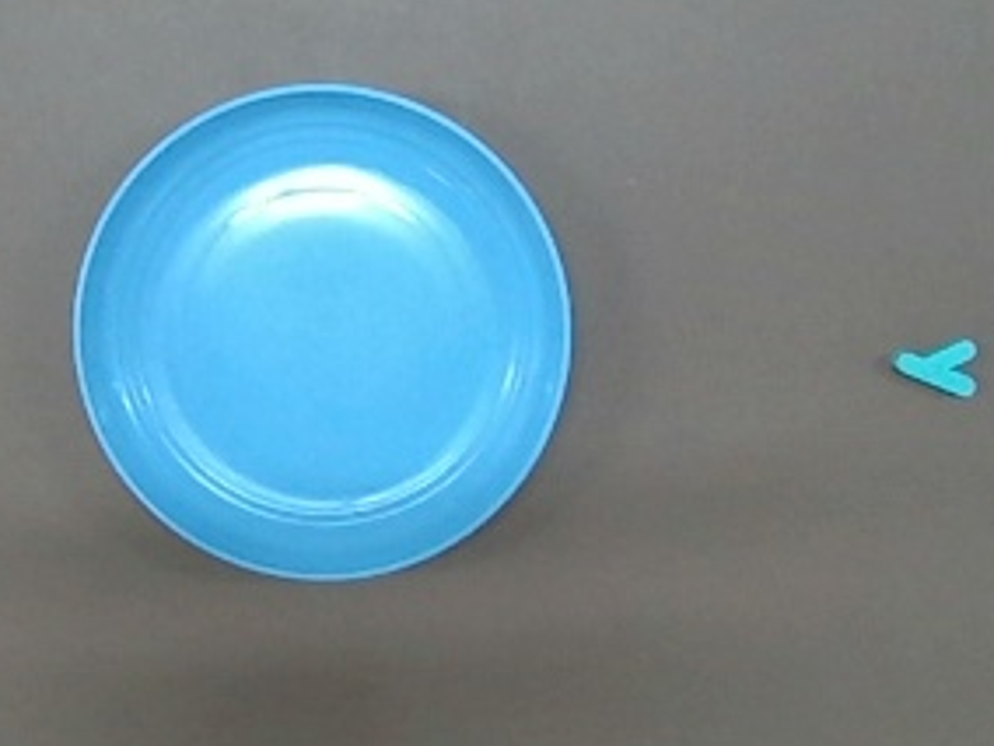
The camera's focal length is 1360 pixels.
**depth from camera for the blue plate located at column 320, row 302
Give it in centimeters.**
Seen from the camera, the blue plate located at column 320, row 302 lies at a depth of 55.4 centimeters.

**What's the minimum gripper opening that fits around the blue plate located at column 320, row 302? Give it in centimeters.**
The width across the blue plate located at column 320, row 302 works out to 19.4 centimeters.

